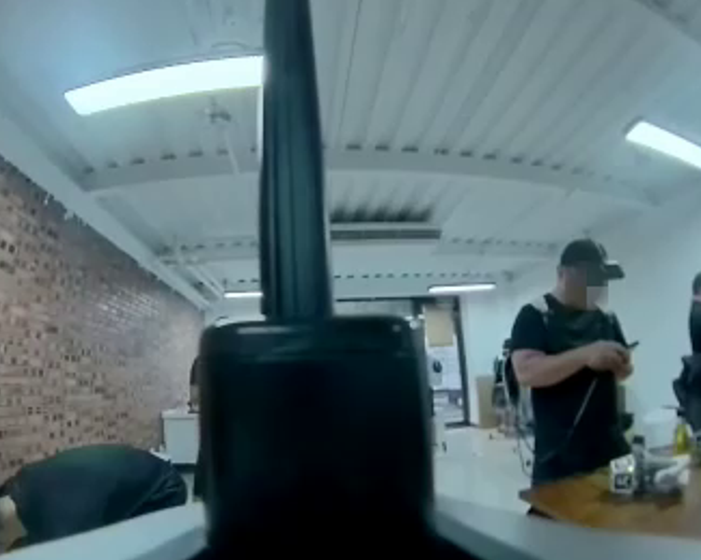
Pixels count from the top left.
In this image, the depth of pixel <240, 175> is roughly 82in.
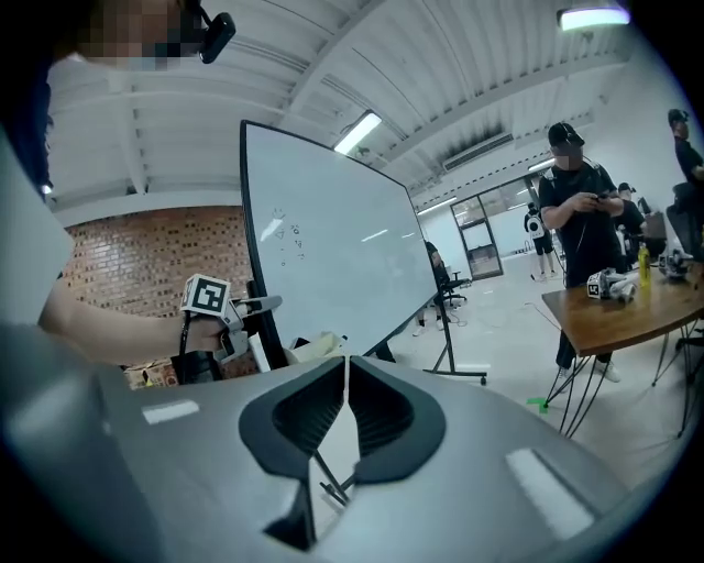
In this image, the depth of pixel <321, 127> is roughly 52in.
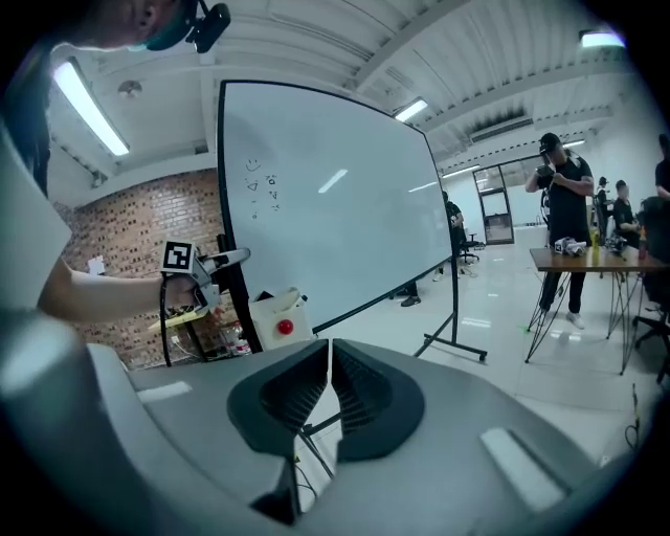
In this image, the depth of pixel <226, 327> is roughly 51in.
